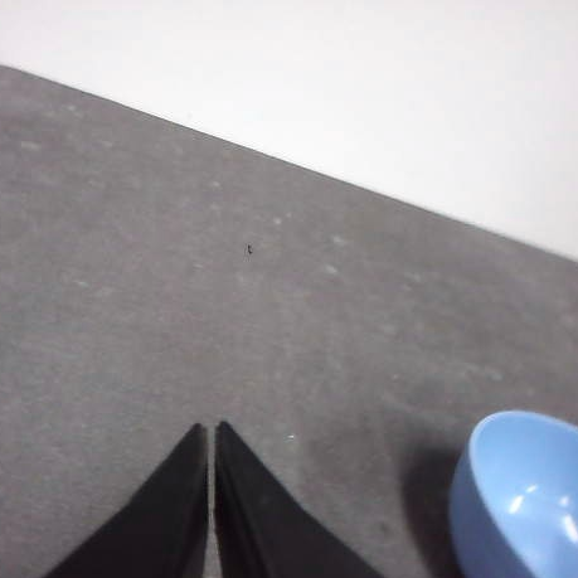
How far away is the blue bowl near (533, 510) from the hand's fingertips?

25.8 cm

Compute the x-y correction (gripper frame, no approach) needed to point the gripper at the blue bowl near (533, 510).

16.8 cm right and 13.7 cm down

